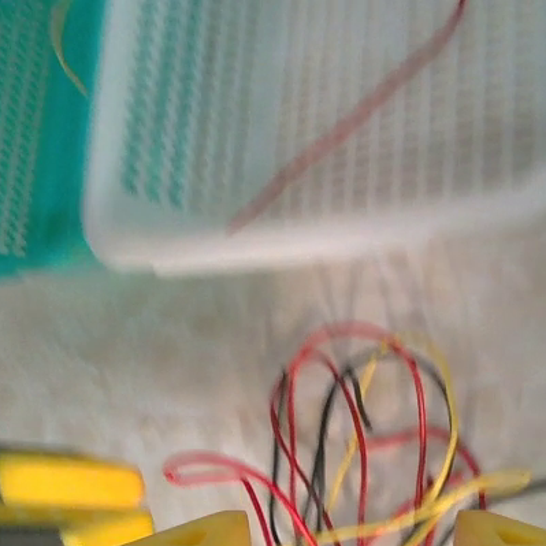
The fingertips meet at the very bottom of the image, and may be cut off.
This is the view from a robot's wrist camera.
Do you need to move left to be aligned with the white basket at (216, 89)?
Answer:
Yes
how far in front of the tool tip is the white basket, along the approach
Tell me briefly.
Answer:
31.2 centimeters forward.
